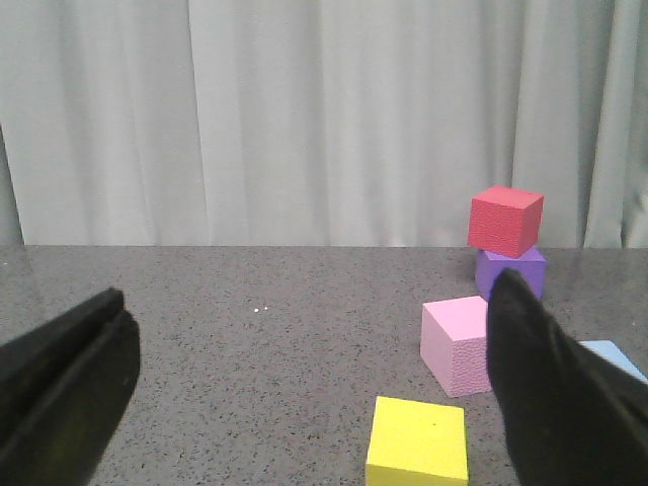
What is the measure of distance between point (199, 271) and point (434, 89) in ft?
1.314

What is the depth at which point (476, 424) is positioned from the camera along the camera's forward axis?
1.344 ft

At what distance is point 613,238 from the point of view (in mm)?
722

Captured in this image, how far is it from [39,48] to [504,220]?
64.2 cm

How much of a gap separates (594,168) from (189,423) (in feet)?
1.962

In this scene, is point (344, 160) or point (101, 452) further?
point (344, 160)

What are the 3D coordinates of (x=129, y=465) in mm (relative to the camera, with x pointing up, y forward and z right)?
(-185, 379, -148)

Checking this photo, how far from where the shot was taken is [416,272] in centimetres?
66.1

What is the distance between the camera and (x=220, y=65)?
0.666 m

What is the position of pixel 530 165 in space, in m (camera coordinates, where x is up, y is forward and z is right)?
(0.074, 0.671, 0.276)

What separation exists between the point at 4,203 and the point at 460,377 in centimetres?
69.8

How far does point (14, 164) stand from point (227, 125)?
0.322m

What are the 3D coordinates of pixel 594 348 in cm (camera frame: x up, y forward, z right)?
(-10.3, 40.3, 21.7)

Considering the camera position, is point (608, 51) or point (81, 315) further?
point (608, 51)

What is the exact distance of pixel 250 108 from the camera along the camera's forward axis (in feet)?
2.241

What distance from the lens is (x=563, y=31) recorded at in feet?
2.010

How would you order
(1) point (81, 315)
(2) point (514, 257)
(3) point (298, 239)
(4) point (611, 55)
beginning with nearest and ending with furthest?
(1) point (81, 315) → (2) point (514, 257) → (4) point (611, 55) → (3) point (298, 239)

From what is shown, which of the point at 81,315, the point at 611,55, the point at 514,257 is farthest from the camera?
the point at 611,55

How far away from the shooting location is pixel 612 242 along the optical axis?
2.375 feet

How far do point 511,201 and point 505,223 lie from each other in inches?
1.02

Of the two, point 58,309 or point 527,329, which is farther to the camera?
point 58,309

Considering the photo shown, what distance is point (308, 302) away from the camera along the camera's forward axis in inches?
23.41

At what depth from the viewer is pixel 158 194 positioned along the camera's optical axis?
28.85 inches
